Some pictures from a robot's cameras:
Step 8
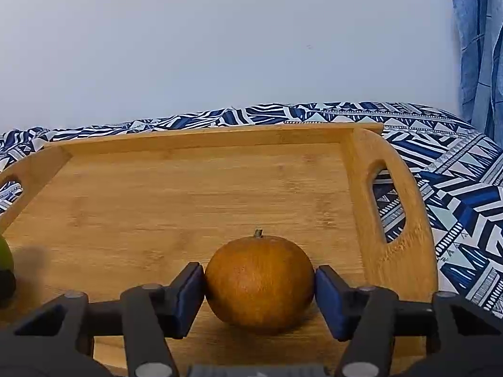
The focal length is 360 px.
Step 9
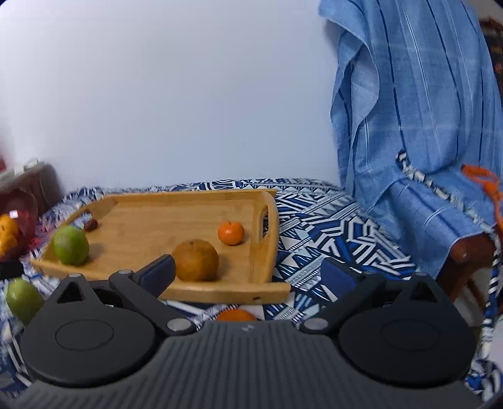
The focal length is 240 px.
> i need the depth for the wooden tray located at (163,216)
388 millimeters
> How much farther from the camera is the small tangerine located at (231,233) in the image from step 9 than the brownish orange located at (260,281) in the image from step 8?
174 millimeters
